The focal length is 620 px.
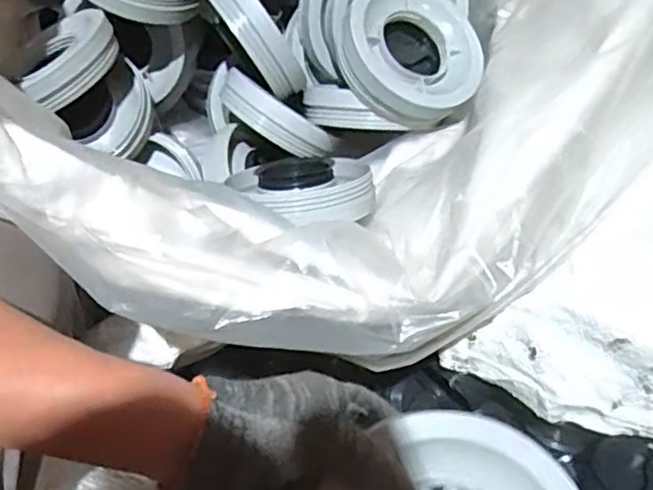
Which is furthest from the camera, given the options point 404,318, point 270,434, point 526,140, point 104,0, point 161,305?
point 104,0

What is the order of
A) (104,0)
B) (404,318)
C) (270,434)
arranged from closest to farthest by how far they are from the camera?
1. (270,434)
2. (404,318)
3. (104,0)

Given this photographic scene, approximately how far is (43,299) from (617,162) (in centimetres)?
42.2

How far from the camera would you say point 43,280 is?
0.344 meters

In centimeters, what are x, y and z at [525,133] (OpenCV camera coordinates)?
(13.1, -7.4, 47.7)

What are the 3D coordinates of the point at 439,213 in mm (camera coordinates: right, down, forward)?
(76, -20, 476)

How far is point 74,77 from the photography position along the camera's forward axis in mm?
531

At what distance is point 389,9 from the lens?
604 millimetres

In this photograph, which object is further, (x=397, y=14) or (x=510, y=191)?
(x=397, y=14)

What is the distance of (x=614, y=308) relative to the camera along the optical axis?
51.8 centimetres

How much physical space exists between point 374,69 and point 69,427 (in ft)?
1.377

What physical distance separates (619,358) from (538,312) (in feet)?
0.202

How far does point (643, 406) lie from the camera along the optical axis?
0.506 meters

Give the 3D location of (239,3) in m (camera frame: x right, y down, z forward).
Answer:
(-0.087, -0.224, 0.604)

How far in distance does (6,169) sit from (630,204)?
1.402ft

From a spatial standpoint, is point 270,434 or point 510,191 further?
point 510,191

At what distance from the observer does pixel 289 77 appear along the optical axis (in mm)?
625

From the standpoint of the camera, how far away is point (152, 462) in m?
0.288

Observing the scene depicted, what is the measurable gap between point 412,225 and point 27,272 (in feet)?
0.933

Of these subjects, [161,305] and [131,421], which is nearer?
[131,421]

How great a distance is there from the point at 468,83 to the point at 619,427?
309mm

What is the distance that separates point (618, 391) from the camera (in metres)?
0.507

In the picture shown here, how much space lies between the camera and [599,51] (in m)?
0.489
